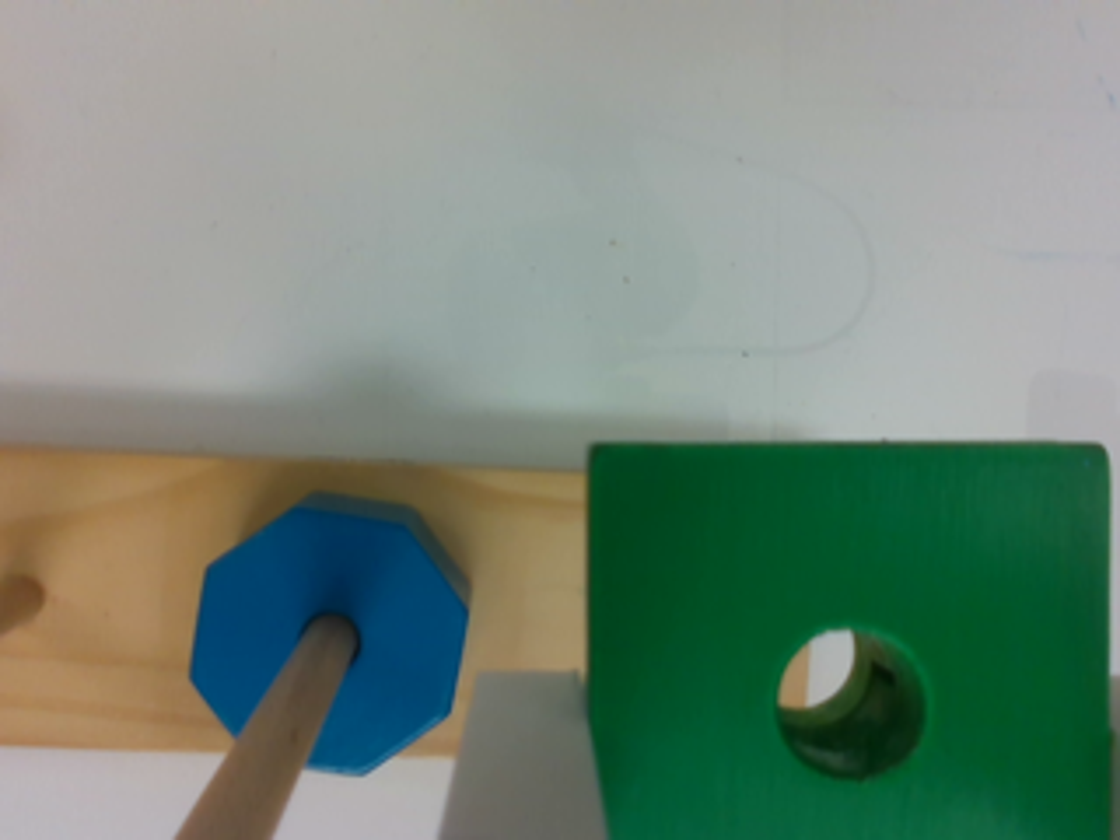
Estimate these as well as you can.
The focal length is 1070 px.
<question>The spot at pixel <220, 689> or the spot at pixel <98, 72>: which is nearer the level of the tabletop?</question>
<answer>The spot at pixel <98, 72> is lower.</answer>
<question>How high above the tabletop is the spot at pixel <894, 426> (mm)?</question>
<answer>Its height is 0 mm.</answer>
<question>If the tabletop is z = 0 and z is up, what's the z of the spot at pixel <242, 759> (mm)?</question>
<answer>Its height is 139 mm.</answer>
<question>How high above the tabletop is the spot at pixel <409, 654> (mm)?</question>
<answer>It's 48 mm up.</answer>
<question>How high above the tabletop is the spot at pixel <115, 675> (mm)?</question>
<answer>Its height is 15 mm.</answer>
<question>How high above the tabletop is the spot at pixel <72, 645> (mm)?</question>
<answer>It's 15 mm up.</answer>
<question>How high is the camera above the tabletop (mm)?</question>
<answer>It's 330 mm up.</answer>
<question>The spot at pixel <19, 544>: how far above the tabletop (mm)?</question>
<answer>Its height is 16 mm.</answer>
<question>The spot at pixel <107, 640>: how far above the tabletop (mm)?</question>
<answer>It's 16 mm up.</answer>
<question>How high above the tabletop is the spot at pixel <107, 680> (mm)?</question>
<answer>It's 15 mm up.</answer>
